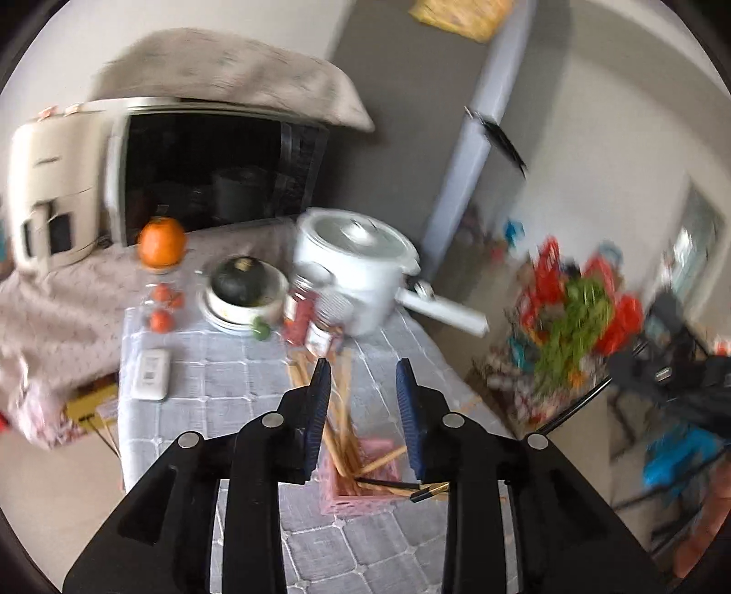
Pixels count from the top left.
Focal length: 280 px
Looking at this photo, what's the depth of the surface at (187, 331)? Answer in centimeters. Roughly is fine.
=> Around 43 cm.
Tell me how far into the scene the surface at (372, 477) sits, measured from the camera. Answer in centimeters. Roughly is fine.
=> Around 27 cm.
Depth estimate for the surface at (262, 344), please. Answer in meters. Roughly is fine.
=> Around 0.48 m.
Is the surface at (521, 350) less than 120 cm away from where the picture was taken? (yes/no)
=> Yes.
